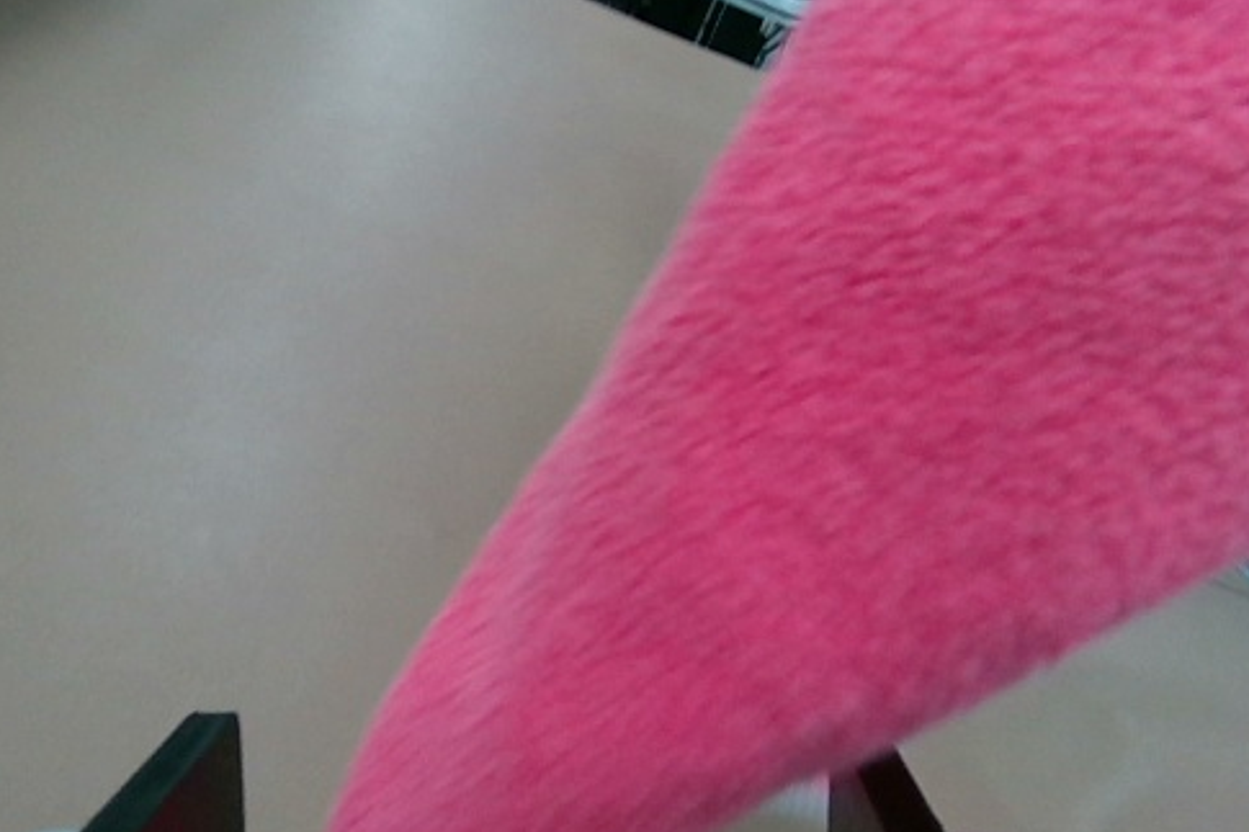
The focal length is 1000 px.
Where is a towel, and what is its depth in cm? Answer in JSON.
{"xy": [1021, 325], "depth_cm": 10.6}
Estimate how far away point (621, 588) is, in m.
0.13
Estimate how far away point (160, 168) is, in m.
0.71
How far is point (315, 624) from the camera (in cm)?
48.3
